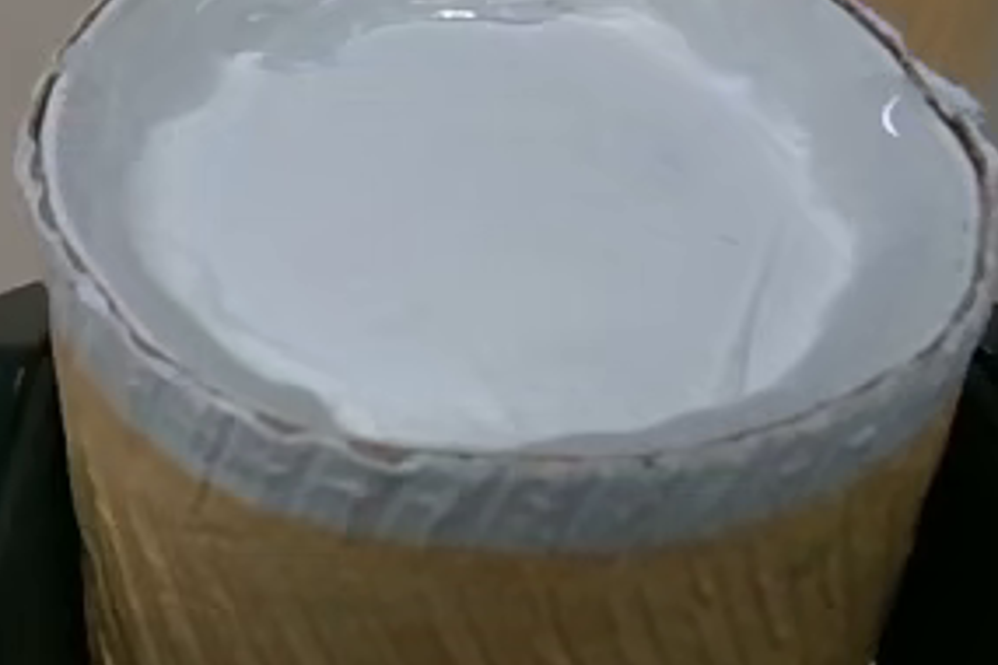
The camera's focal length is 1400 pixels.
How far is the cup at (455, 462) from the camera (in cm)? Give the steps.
Physical size ≈ 4.4 cm
Endpoints: (71, 462), (933, 462)
Apparent size = 933 - 71 = 862 px
Distance from the camera = focal length · physical size / apparent size = 1400 · 4.4 / 862 = 7.1 cm
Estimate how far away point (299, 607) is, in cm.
6.3
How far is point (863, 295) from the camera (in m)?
0.070
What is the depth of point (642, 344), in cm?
6.7
